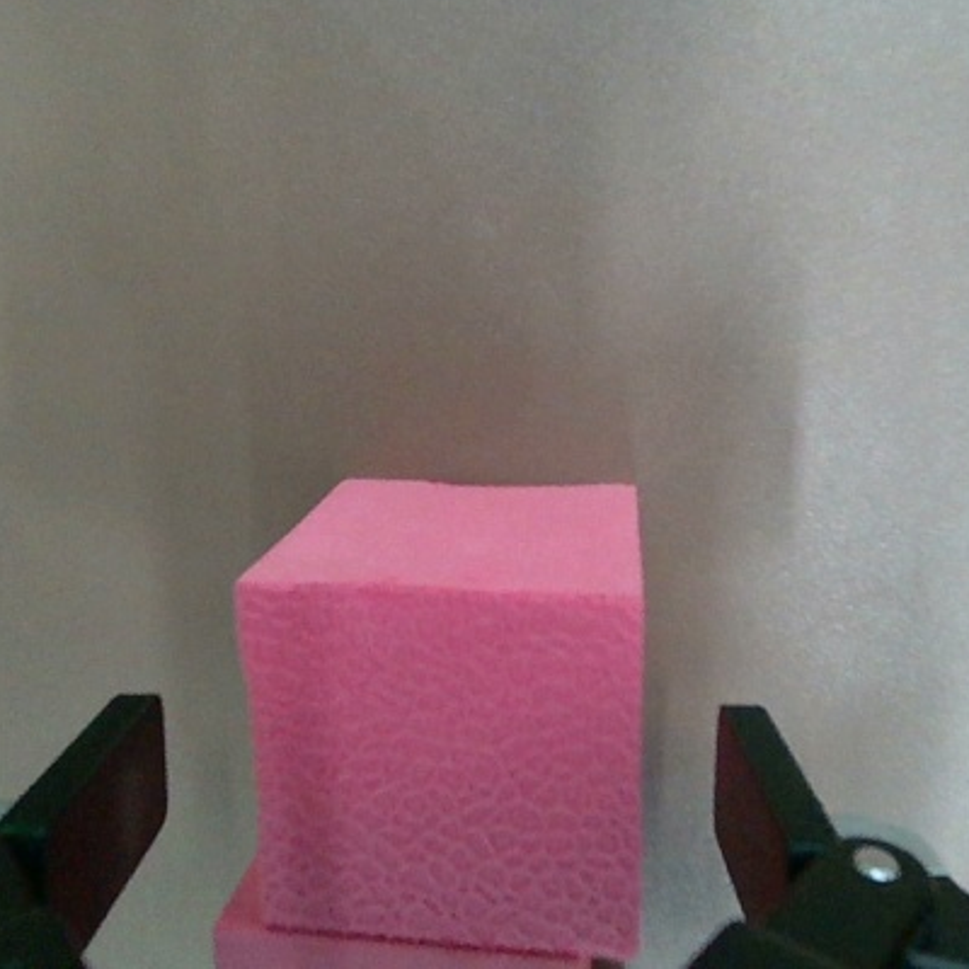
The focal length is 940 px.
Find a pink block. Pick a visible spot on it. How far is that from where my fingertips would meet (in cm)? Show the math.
Where the fingertips would meet: at (442, 753), depth: about 16.4 cm
Pink block: at (442, 635), depth: about 13.7 cm
Ahead = object depth - fingertip depth = 13.7 - 16.4 = -2.7 cm
Right of the fingertips: about 0.2 cm
Down from the fingertips: about -2.7 cm
Total distance = sqrt(ahead^2 + right^2 + down^2) = sqrt((-2.7)^2 + 0.2^2 + (-2.7)^2) = 3.8 cm
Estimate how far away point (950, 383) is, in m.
0.177
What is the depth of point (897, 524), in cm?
18.3
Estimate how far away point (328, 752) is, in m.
0.143
